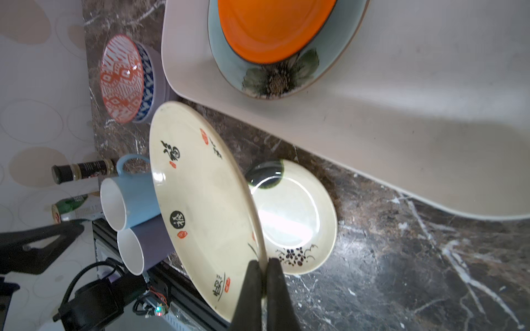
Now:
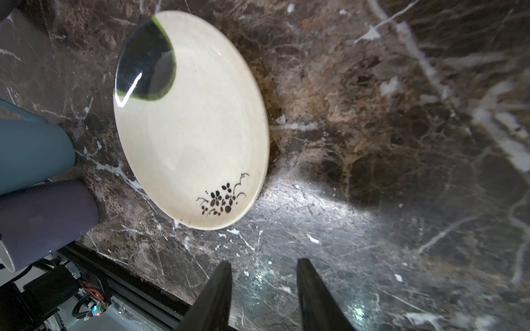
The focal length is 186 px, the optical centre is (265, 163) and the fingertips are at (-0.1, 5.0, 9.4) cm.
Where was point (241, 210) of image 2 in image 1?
[311, 267]
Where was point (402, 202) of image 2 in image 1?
[406, 282]
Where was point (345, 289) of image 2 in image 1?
[368, 327]
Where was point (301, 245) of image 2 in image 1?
[343, 294]
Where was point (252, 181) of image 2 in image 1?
[320, 252]
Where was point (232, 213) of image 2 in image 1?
[303, 267]
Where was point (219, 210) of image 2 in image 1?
[292, 262]
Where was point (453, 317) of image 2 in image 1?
out of view
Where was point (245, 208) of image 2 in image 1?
[315, 267]
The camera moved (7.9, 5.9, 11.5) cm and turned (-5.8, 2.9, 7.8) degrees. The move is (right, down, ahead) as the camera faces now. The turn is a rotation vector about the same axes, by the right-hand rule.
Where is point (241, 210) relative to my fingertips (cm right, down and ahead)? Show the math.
Same point in image 1: (311, 267)
Lens distortion: small
With the camera's turn undone = (311, 267) rotated by (5.8, -2.9, -7.8) degrees = (311, 236)
Shift in x = 311 - 241 = 70 px
Pixels from centre = 311 - 265 = 46 px
Depth = (focal length · move right - pixels from centre · move ahead) / shift = (186 · 7.9 - 46 · 11.5) / 70 = (1469.4 - 529) / 70 = 940.4 / 70 = 13.4 cm
Right of the camera ≈ -1.7 cm
Down from the camera ≈ 3.2 cm
Offset = (right, down, depth) - fingertips = (-1.7, 3.2, 13.4) - (-0.1, 5.0, 9.4) = (-1.6, -1.8, 4.0) cm
Is that point where the fingertips would close? no
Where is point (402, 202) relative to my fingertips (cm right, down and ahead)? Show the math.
Same point in image 1: (406, 282)
Lens distortion: small, but non-square pixels can throw off triangulation
Estimated depth ≈ 10.9 cm
Right of the camera ≈ 8.1 cm
Down from the camera ≈ 2.1 cm
Offset = (right, down, depth) - fingertips = (8.1, 2.1, 10.9) - (-0.1, 5.0, 9.4) = (8.2, -2.9, 1.5) cm
Is that point where the fingertips would close? no
